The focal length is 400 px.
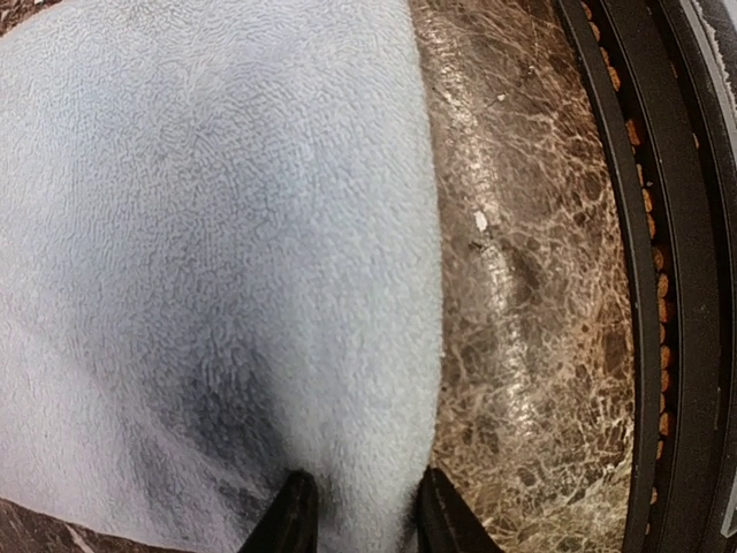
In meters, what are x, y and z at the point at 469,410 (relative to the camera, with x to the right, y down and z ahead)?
(0.029, 0.035, 0.098)

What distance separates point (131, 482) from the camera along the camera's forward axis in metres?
0.090

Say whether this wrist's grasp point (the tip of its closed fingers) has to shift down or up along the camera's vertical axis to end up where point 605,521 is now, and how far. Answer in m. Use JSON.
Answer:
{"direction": "down", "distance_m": 0.029}

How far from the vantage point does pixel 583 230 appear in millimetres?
94

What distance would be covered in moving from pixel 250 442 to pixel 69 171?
86 millimetres

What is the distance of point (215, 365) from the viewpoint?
0.087 m

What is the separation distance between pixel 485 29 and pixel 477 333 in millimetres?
83

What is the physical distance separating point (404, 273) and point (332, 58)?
53mm

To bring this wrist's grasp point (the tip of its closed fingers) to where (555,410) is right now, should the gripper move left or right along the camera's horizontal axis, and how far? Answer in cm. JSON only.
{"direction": "right", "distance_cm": 5.3}

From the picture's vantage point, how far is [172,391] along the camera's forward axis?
87 mm

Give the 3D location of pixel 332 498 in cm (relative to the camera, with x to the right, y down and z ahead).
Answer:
(-0.6, 5.0, 8.0)

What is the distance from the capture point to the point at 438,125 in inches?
3.67

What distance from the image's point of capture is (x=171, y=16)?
82 mm

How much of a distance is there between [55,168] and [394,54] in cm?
9.4

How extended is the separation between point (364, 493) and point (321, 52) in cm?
10.1

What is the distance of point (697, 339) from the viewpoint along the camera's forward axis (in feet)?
0.308

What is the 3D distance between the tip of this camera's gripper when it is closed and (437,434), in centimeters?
2.3

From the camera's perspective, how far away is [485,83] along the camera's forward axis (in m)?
0.092

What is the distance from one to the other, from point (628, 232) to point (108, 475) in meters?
0.165

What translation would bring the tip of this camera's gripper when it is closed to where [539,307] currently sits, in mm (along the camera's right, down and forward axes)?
(45, -46, 3)

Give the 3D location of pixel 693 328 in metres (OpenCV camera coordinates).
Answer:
(0.107, 0.016, 0.094)

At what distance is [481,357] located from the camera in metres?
0.097
